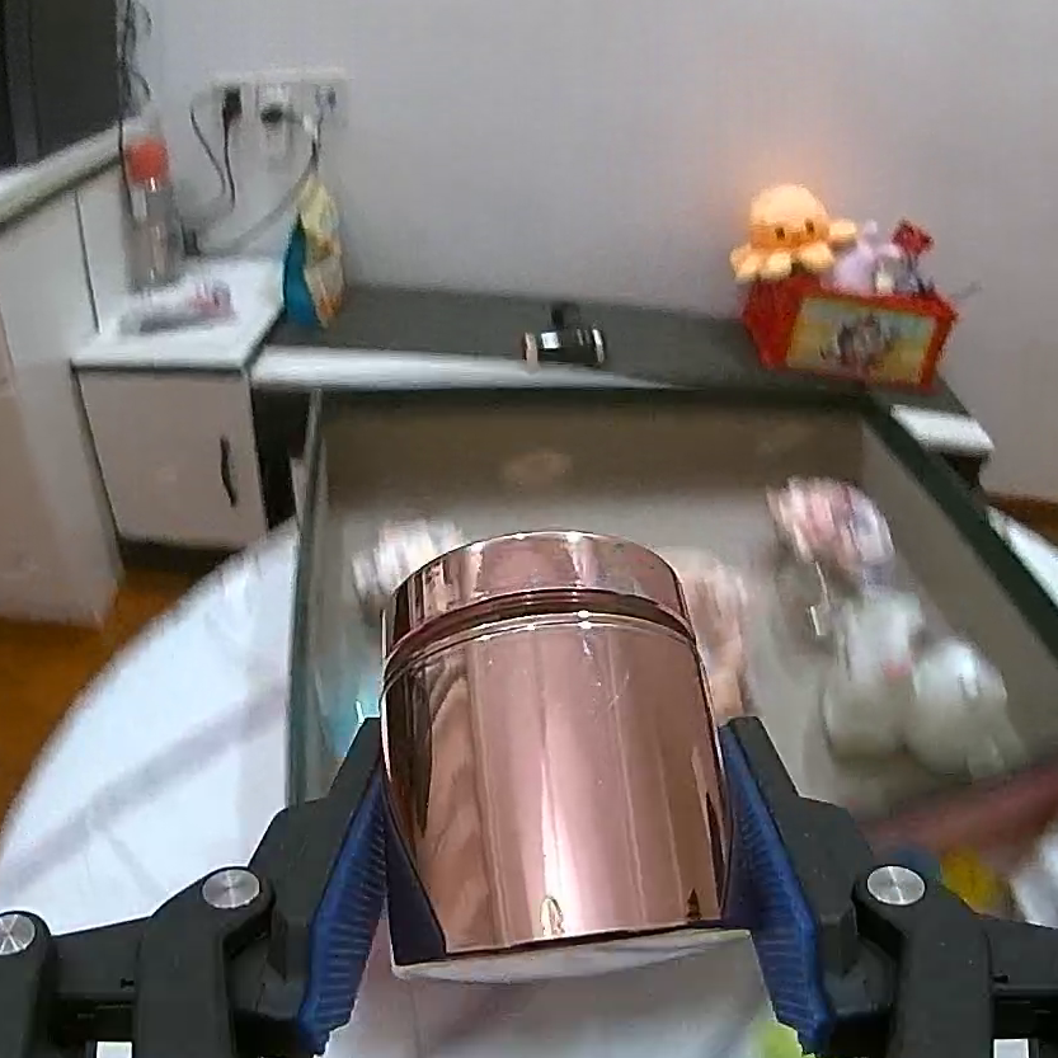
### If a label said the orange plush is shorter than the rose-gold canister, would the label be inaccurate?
Yes.

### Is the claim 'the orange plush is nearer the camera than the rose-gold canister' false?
Yes.

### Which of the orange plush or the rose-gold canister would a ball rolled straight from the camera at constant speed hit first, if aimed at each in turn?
The rose-gold canister.

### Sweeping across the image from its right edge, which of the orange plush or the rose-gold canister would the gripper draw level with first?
The orange plush.

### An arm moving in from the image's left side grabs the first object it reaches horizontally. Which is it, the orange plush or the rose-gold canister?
The rose-gold canister.

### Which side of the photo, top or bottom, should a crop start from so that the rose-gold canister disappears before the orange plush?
Bottom.

